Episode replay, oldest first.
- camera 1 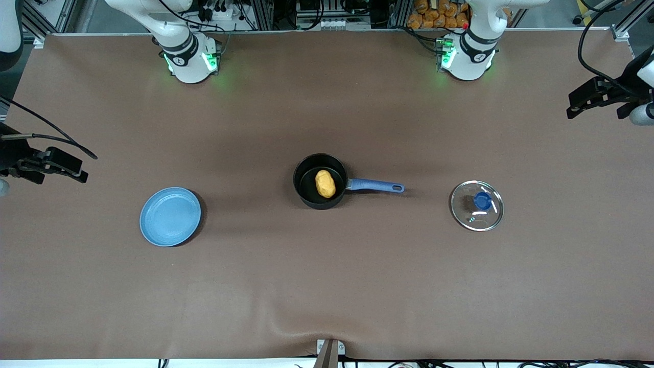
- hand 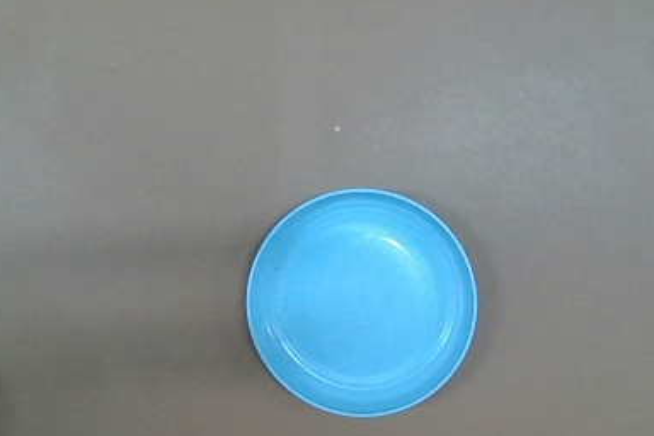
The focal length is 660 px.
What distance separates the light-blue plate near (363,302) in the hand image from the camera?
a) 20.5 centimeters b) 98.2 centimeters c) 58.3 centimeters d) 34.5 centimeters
c)

